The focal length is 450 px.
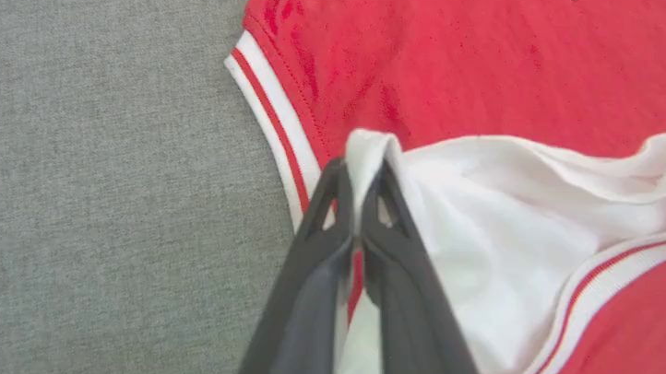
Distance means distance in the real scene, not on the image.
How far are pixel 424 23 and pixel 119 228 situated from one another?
0.502 feet

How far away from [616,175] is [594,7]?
0.089 meters

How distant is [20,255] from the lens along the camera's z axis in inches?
6.79

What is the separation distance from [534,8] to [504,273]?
124 mm

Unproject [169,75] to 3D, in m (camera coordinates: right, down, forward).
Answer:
(-0.069, -0.048, 0.186)

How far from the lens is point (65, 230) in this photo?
6.85 inches

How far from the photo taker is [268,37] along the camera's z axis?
186 millimetres

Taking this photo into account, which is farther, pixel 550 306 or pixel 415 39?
pixel 415 39

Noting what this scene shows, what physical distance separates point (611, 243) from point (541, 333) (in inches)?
1.75

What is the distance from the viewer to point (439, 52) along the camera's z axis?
0.191 meters

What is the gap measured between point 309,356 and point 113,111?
155 mm

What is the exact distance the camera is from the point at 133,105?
18.3cm

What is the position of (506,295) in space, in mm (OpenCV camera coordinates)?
(60, 37, 158)

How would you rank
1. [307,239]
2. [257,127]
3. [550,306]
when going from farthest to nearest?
[257,127] → [550,306] → [307,239]

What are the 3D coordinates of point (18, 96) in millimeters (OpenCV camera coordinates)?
(-132, -38, 184)

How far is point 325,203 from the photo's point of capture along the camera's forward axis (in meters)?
0.092

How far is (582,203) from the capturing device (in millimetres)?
159

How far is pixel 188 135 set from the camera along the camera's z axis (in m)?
0.181

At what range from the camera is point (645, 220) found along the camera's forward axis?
0.165m

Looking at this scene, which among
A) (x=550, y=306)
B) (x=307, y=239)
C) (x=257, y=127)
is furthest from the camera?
(x=257, y=127)

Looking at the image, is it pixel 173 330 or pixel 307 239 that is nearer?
pixel 307 239

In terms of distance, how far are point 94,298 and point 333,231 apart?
0.128m
